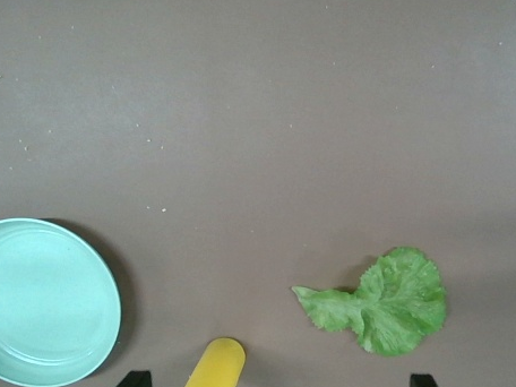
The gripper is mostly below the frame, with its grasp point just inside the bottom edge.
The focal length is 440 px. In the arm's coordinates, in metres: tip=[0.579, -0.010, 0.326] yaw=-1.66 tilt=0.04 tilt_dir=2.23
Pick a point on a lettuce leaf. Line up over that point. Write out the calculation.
Lettuce leaf: pixel (385, 302)
Spot straight below the gripper: (309, 236)
Error right in the picture ~ 0.083 m
Error up in the picture ~ -0.075 m
Picture right, in the arm's axes = (cos(yaw), sin(yaw)) = (cos(-1.66), sin(-1.66)) = (-0.089, -0.996)
Picture up, in the arm's axes = (-sin(yaw), cos(yaw)) = (0.996, -0.089)
Move = error right * picture right + error up * picture up = 0.083 * (-0.089, -0.996) + (-0.075) * (0.996, -0.089) = (-0.082, -0.076) m
Target = tip + move = (0.579, -0.010) + (-0.082, -0.076) = (0.497, -0.086) m
Distance to move = sqrt((-0.082)**2 + (-0.076)**2) = 0.112 m
Already lined up (within 0.02 m)? 0.112 >= 0.02, so no
